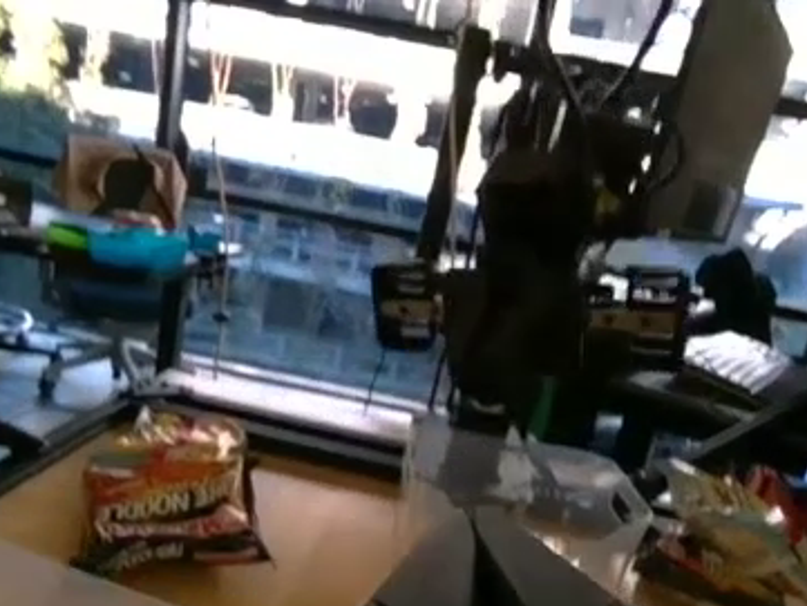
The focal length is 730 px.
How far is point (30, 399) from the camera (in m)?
2.894
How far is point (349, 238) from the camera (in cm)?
315.6
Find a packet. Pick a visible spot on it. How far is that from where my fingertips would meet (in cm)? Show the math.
Where the fingertips would meet: pixel (464, 536), depth ≈ 11.0 cm
Packet: pixel (171, 481), depth ≈ 55.1 cm
Forward = object depth - fingertip depth = 55.1 - 11.0 = 44.1 cm
Right of the fingertips ≈ -18.3 cm
Down from the fingertips ≈ 3.6 cm
Total distance = √(forward² + right² + down²) = √(44.1² + (-18.3)² + 3.6²) = 47.9 cm
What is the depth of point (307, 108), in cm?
300.6
